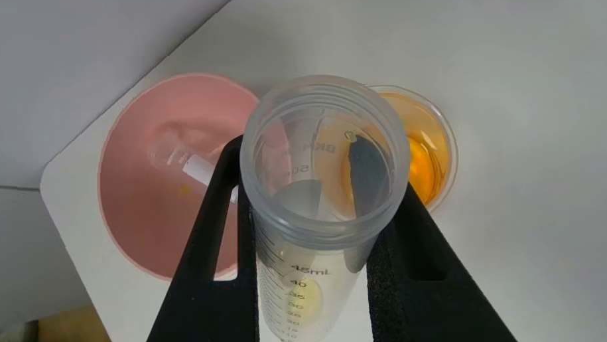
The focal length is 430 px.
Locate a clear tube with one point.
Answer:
(179,157)

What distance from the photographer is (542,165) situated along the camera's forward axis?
0.32 m

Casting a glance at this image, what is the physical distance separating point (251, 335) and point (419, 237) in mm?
41

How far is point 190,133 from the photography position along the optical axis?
1.168 feet

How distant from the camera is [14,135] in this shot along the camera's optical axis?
351 millimetres

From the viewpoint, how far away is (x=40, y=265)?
0.60 m

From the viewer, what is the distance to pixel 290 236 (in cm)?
9.0

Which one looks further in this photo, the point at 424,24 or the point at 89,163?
the point at 89,163

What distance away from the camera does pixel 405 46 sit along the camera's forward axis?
0.35m

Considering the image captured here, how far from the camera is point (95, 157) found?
1.325ft

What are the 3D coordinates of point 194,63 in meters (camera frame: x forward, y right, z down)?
(0.390, -0.102, -0.100)

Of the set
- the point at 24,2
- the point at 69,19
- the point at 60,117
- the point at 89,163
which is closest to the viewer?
the point at 24,2

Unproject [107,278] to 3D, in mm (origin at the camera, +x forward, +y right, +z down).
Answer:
(388, -185, 101)

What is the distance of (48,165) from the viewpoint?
1.365 ft

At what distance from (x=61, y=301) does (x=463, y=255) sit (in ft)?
2.56

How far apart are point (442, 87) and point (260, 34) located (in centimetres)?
16.1

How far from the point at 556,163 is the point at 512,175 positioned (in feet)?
0.10

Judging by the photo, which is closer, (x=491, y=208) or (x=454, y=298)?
(x=454, y=298)
